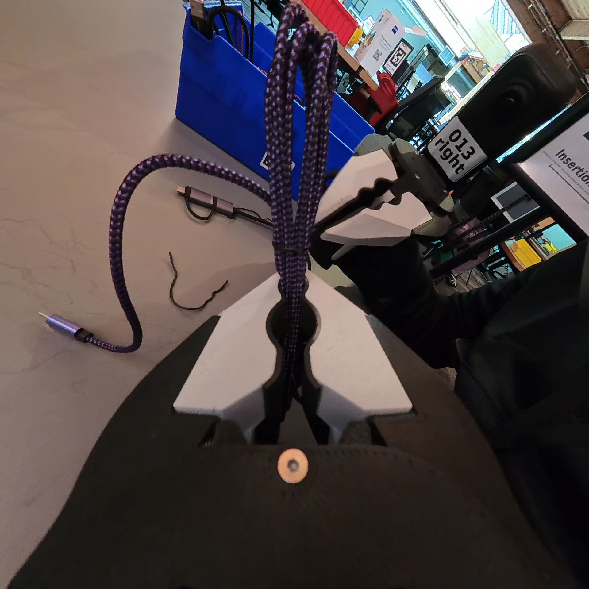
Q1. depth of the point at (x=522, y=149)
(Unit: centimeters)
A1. about 43.8 cm

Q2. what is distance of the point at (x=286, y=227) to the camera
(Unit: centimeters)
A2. about 9.3 cm

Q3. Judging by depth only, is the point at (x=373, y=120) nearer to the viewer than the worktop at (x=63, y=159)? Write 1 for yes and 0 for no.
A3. 0

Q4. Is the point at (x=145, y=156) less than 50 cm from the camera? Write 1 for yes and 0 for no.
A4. 1

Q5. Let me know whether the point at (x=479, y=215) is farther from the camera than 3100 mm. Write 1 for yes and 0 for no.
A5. 0

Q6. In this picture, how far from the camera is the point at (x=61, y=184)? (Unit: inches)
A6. about 7.4 in

